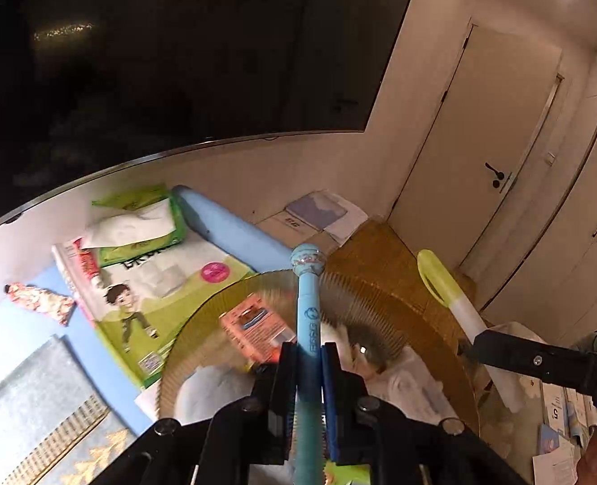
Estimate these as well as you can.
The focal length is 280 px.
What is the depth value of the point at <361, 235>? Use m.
Looks like 2.07 meters.

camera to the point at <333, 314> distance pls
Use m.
0.30 meters, roughly.

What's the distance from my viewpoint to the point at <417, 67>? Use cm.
I'd say 112 centimeters.

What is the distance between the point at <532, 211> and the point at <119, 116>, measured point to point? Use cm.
Around 218 centimeters, point to point.

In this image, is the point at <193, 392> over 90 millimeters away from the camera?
yes

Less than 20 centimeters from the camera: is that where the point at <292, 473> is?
yes

